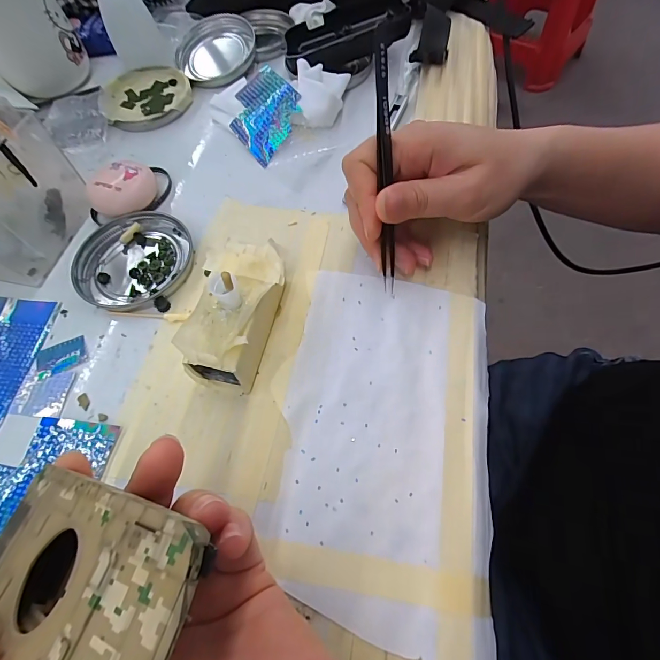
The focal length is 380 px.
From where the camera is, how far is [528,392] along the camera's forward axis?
1.159 feet

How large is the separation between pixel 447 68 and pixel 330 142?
128mm

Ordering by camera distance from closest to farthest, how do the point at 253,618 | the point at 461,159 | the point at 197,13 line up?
the point at 253,618, the point at 461,159, the point at 197,13

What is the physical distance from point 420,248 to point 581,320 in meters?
1.009

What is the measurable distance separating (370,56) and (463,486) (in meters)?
0.361

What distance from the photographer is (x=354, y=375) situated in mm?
218

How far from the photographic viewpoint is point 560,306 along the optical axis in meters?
1.042

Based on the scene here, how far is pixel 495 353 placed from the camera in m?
1.073

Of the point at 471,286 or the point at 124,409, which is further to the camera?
the point at 471,286

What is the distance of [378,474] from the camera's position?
0.193m

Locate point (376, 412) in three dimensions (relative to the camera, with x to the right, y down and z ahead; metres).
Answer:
(0.025, 0.045, 0.208)

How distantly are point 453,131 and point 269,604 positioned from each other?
0.797 feet

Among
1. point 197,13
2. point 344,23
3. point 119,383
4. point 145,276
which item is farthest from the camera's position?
point 197,13

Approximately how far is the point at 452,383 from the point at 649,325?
3.535 ft

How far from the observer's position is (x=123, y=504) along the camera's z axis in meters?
0.106

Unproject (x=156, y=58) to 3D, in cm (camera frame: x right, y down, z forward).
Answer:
(-17.2, -27.0, 37.8)

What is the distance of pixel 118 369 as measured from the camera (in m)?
0.230

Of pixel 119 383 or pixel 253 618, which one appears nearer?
pixel 253 618

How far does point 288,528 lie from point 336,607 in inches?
1.53

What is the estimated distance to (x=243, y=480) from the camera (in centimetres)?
19.6

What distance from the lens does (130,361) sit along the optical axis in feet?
0.762

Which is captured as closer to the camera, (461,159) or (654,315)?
(461,159)

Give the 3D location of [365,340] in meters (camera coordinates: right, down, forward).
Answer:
(0.021, 0.006, 0.227)
